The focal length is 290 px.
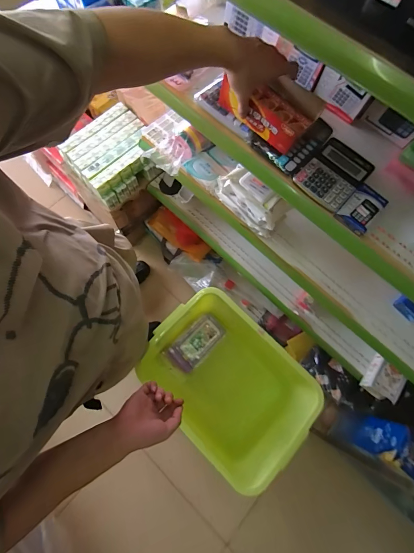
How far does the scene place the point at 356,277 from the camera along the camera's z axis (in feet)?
2.792

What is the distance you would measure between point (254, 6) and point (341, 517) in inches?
80.24

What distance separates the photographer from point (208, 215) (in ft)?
3.908

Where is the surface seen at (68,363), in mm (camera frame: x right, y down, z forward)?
(-181, 111, 376)

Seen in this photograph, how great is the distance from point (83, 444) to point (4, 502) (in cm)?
11.1

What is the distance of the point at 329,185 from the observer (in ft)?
1.937

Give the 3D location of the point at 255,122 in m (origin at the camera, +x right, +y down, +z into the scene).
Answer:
(0.101, -0.319, 0.567)

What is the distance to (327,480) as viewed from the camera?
1.713 metres

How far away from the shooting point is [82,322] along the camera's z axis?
0.395 metres

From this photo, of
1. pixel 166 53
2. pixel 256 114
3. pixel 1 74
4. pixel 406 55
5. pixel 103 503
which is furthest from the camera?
pixel 103 503

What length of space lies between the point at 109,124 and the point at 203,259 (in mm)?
733

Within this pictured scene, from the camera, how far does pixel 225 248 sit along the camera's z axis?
1.181m

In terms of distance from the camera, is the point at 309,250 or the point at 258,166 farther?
the point at 309,250

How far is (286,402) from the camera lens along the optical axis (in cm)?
99.5

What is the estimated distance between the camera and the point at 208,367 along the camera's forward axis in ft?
4.624

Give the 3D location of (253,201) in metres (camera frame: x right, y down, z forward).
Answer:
(0.127, -0.207, 0.770)

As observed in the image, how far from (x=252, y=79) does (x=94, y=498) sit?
1749 mm

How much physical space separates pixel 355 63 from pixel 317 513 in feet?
6.504

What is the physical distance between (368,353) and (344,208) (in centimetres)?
73.0

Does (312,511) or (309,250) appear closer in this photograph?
(309,250)

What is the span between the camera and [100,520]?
4.416 feet

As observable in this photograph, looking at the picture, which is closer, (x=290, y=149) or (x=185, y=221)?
(x=290, y=149)

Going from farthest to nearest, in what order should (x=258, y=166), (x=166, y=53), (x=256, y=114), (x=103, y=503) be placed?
(x=103, y=503)
(x=258, y=166)
(x=256, y=114)
(x=166, y=53)
